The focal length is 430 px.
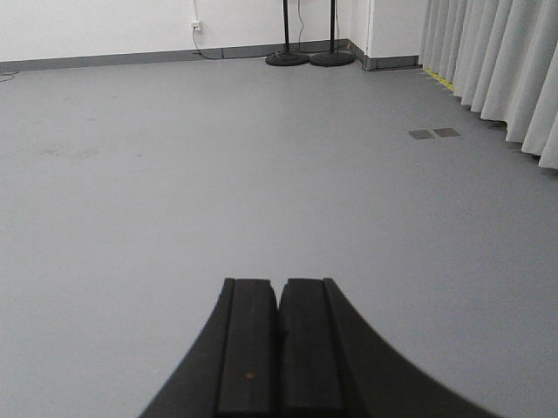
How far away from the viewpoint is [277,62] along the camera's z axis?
3.555m

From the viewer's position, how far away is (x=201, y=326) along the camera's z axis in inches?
48.99

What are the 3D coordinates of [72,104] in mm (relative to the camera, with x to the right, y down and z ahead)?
(-1431, -633, 3030)

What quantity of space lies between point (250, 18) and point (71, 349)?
10.327 ft

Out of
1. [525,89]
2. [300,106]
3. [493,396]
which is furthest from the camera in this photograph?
[300,106]

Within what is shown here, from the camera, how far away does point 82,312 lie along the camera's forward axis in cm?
133.0

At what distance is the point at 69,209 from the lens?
1.845 meters

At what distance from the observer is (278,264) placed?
146.0 cm

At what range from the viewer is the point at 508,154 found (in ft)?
6.609

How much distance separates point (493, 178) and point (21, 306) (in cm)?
182.7

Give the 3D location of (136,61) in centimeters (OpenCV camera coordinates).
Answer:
(-125.2, -118.0, 383.3)

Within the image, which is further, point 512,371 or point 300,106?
point 300,106

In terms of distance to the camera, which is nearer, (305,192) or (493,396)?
(493,396)

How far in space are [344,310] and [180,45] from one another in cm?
398.9

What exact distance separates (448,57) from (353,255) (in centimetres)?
187.1

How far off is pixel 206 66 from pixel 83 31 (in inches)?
43.02

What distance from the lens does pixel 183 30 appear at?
12.188ft

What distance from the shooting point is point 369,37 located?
316.9cm

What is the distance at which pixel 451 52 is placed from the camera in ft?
8.828

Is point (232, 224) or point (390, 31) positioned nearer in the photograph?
point (232, 224)

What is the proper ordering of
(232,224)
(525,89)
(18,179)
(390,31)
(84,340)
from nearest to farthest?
(84,340)
(232,224)
(525,89)
(18,179)
(390,31)

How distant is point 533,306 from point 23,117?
3.016 metres

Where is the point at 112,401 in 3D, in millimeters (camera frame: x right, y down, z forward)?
(-409, 509, 1070)
